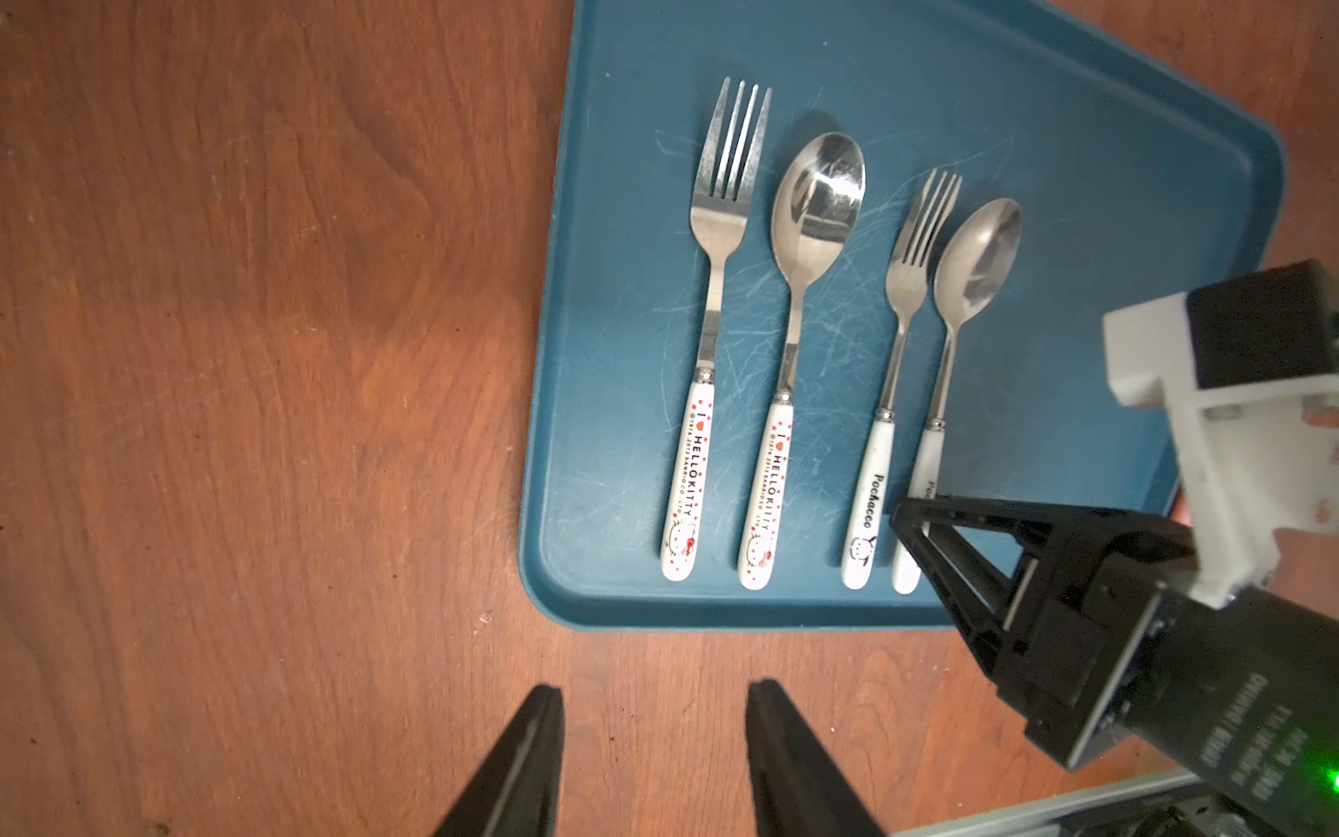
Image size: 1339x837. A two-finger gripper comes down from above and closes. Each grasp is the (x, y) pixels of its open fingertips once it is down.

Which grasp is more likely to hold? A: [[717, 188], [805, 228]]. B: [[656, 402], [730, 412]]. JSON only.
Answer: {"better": "B", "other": "slips"}

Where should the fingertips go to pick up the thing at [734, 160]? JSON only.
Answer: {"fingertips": [[668, 340], [737, 353]]}

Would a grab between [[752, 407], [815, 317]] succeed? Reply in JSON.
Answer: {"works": false, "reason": "slips"}

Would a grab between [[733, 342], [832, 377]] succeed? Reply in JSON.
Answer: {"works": true}

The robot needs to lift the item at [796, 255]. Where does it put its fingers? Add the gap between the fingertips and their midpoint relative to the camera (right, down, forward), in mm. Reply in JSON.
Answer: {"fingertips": [[748, 377], [810, 386]], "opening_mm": 31, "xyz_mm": [51, -16, 205]}

